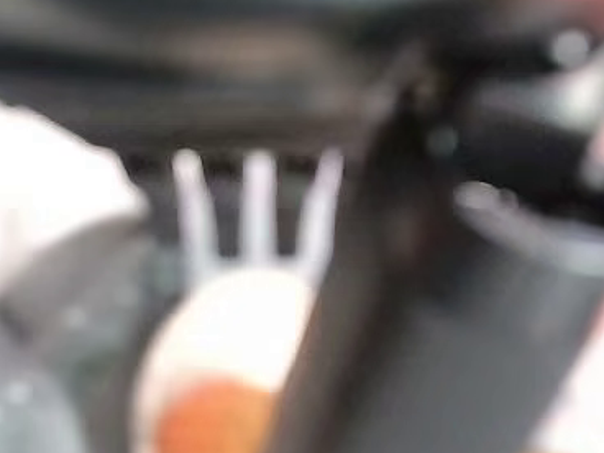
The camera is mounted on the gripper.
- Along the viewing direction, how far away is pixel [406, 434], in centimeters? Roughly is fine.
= 6
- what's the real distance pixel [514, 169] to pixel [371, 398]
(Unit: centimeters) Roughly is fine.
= 3
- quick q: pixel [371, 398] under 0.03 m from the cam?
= No
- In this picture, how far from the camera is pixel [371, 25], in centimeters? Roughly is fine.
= 4
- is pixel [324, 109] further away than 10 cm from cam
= No
